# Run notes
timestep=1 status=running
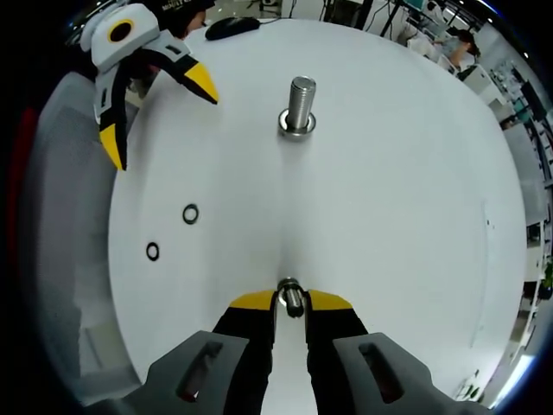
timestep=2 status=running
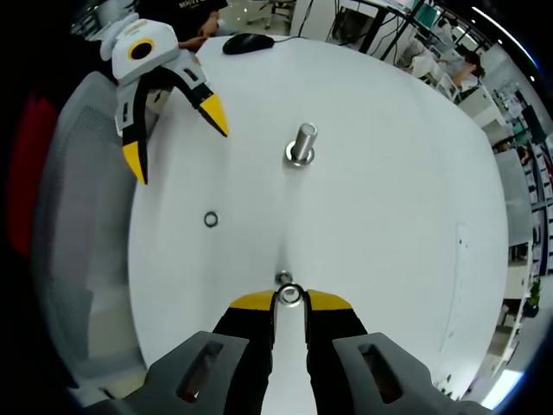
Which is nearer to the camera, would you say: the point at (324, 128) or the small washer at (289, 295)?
small washer at (289, 295)
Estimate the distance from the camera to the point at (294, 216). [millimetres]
216
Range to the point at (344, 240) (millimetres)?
217
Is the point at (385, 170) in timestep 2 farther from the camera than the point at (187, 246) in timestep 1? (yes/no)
Yes
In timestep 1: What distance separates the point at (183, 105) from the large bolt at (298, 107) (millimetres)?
157
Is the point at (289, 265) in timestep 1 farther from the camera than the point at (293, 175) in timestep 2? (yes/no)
No
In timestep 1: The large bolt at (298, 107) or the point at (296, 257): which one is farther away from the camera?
point at (296, 257)
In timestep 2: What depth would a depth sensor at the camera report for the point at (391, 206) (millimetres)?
233
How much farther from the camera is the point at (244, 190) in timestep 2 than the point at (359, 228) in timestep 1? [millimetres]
56
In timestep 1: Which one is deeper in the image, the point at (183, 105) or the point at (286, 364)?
point at (183, 105)
